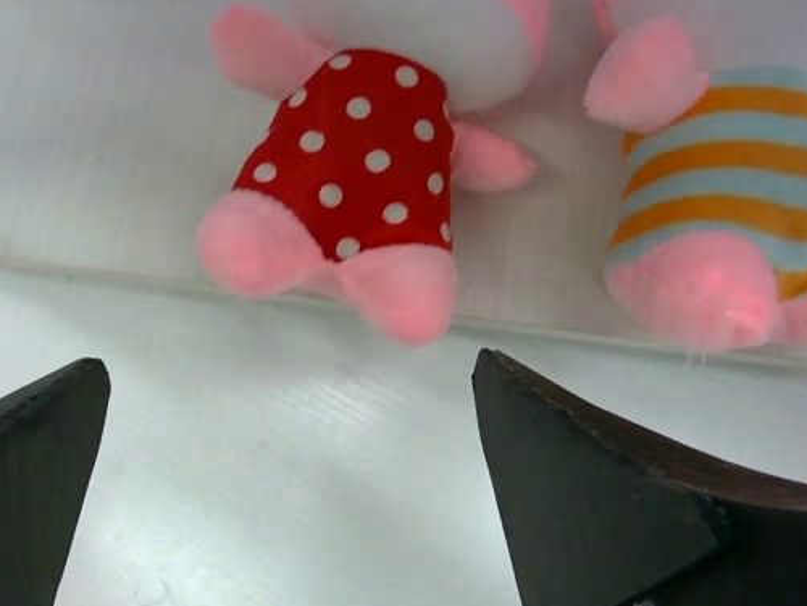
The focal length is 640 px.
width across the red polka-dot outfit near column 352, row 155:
71 millimeters
